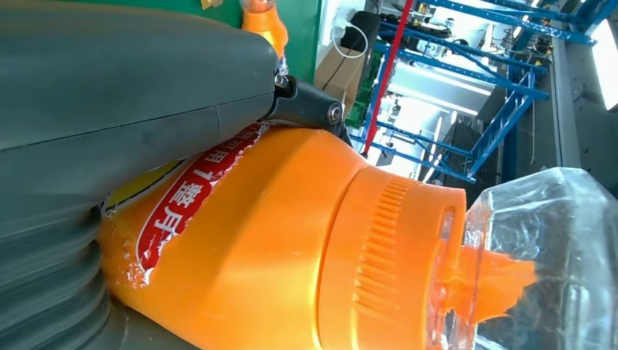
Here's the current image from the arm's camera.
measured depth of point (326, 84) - 38 inches
